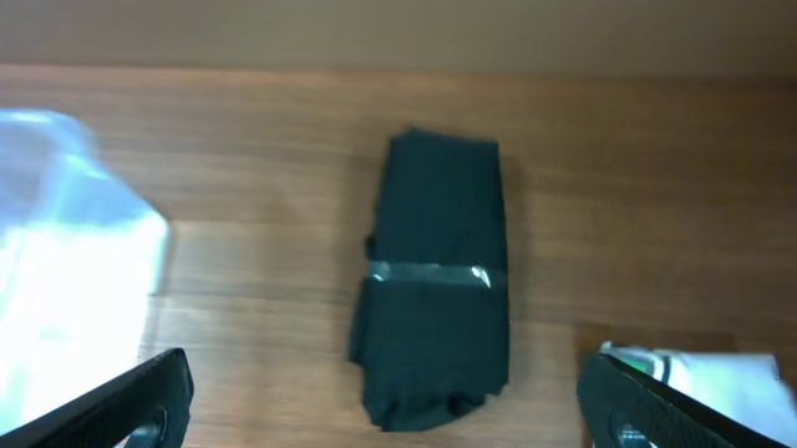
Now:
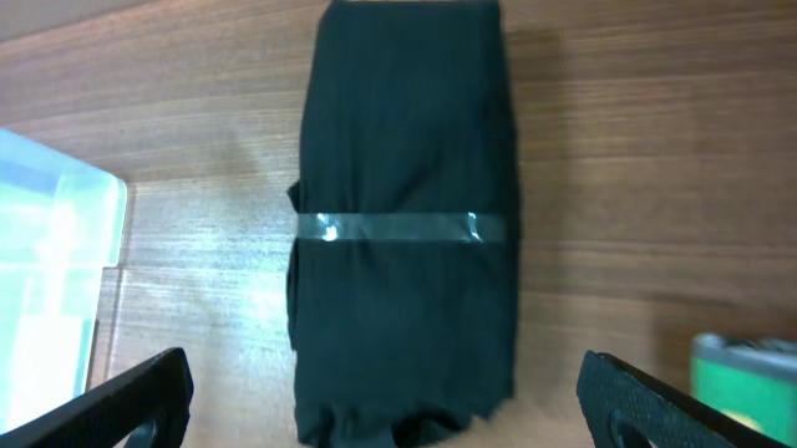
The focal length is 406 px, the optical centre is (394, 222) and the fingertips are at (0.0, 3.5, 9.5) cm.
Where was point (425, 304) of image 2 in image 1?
[460, 325]
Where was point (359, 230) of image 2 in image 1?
[419, 274]
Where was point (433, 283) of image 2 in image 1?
[465, 311]
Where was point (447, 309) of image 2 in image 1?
[473, 328]
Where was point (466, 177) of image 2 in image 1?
[483, 245]
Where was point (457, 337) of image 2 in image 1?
[478, 346]
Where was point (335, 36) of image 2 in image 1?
[409, 151]
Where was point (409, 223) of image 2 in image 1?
[449, 272]
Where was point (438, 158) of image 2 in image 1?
[469, 232]
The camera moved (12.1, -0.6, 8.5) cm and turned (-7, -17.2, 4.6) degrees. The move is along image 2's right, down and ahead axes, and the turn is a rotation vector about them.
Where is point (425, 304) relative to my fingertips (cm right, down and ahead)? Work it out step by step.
Match in image 1: (460, 325)
Lens distortion: small
With the camera's turn undone = (460, 325) rotated by (7, 17.2, -4.6) degrees = (600, 270)
Parallax in x = 600 − 425 = 175 px
Pixels from centre = 600 − 394 = 206 px
Depth = (focal length × move right − pixels from centre × move ahead) ÷ parallax = (406 × 12.1 − 206 × 8.5) ÷ 175 = (4912.6 − 1751) ÷ 175 = 3161.6 ÷ 175 = 18.1 cm
Right of the camera = (x − centre x) × depth ÷ focal length = (425 − 394) × 18.1 ÷ 406 = 1.4 cm
Down from the camera = (y − centre y) × depth ÷ focal length = (304 − 222) × 18.1 ÷ 406 = 3.7 cm
Offset = (right, down, depth) − fingertips = (1.4, 3.7, 18.1) − (0.0, 3.5, 9.5) = (1.4, 0.2, 8.6) cm
Between the fingers? no
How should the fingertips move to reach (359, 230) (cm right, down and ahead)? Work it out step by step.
Match in image 1: (419, 274)
Lens distortion: small
With the camera's turn undone = (419, 274) rotated by (7, 17.2, -4.6) degrees = (549, 218)
Parallax in x = 549 − 359 = 190 px
Pixels from centre = 549 − 394 = 155 px
Depth = (focal length × move right − pixels from centre × move ahead) ÷ parallax = (406 × 12.1 − 155 × 8.5) ÷ 190 = (4912.6 − 1317.5) ÷ 190 = 3595.1 ÷ 190 = 18.9 cm
Right of the camera = (x − centre x) × depth ÷ focal length = (359 − 394) × 18.9 ÷ 406 = -1.6 cm
Down from the camera = (y − centre y) × depth ÷ focal length = (230 − 222) × 18.9 ÷ 406 = 0.4 cm
Offset = (right, down, depth) − fingertips = (-1.6, 0.4, 18.9) − (0.0, 3.5, 9.5) = (-1.6, -3.1, 9.4) cm
Between the fingers? no
